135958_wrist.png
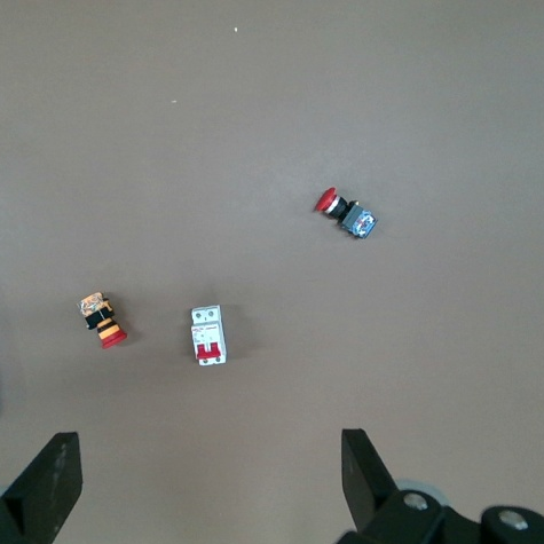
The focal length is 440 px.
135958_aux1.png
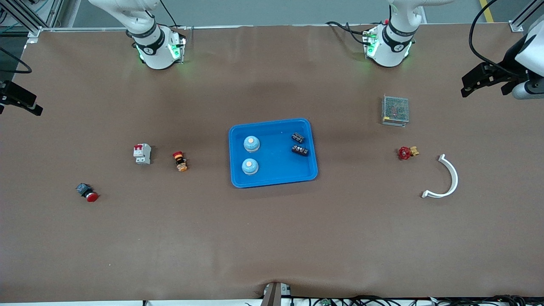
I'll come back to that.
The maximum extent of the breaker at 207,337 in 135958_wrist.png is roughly 0.08 meters.
